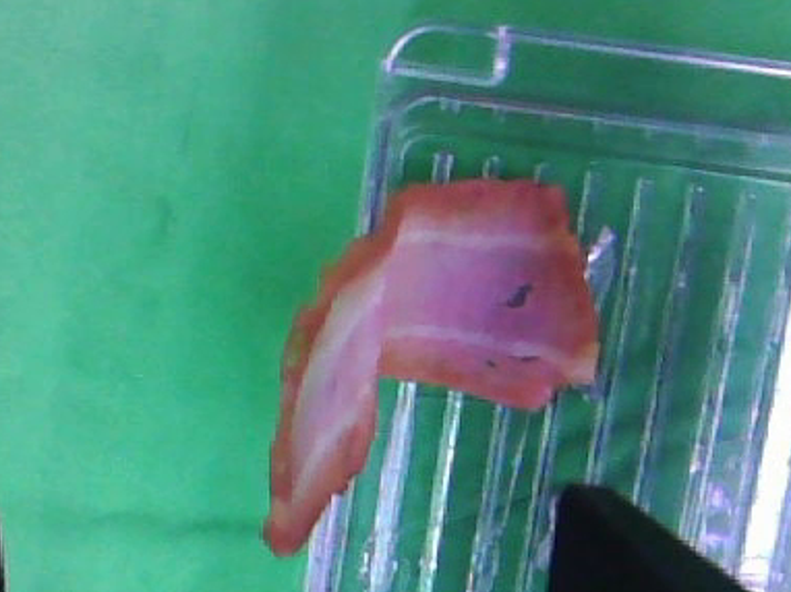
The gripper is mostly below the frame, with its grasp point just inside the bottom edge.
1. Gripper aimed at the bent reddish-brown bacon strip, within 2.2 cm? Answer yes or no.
No.
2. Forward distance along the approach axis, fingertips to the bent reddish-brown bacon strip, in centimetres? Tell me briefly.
Roughly 10.9 cm ahead of the tips.
